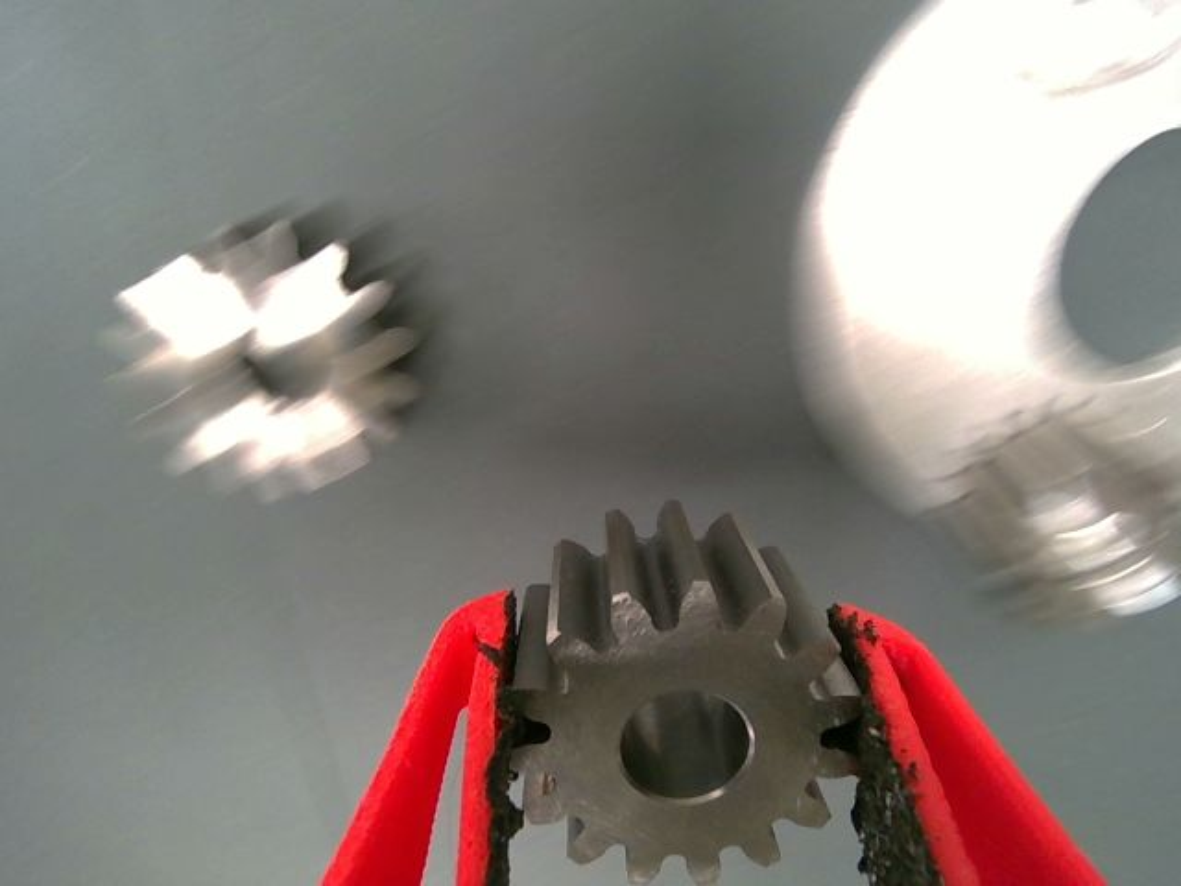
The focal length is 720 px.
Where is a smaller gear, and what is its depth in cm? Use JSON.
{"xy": [674, 726], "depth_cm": 8.9}
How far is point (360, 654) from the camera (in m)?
0.203
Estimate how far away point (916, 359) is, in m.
0.160
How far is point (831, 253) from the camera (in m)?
0.151
